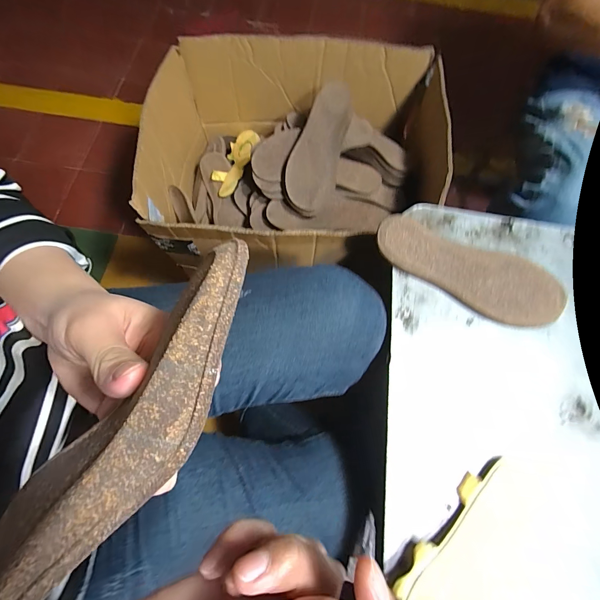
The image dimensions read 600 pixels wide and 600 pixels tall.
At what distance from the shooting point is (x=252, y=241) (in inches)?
18.96

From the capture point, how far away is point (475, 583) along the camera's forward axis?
315 mm

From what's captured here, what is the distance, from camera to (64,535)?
104 mm

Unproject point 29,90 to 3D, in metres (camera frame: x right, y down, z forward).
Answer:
(-0.937, -0.727, 1.101)

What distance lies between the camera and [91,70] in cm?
134.1

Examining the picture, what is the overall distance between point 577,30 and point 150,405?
80.1 cm

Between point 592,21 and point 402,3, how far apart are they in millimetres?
1378

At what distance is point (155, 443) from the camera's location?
0.11 meters

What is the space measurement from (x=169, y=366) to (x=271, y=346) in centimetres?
18.3

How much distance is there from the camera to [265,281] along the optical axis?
0.32 m

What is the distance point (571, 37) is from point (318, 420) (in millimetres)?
775

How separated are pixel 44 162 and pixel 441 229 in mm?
1223

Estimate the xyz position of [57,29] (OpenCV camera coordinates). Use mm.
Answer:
(-1019, -1136, 1333)

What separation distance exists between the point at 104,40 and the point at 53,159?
0.73 meters

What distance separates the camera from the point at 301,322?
0.29m

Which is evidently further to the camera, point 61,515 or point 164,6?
point 164,6

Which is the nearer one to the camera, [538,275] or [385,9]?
[538,275]

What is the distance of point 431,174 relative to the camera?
80.7 centimetres

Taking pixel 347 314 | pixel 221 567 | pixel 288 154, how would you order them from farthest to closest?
pixel 288 154 > pixel 347 314 > pixel 221 567

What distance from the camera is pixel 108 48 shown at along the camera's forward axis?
135.9 centimetres

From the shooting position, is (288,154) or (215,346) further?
(288,154)

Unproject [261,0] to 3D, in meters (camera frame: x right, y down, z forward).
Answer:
(-0.186, -1.461, 1.551)

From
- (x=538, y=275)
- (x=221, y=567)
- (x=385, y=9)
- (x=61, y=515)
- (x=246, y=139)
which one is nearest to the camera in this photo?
(x=61, y=515)
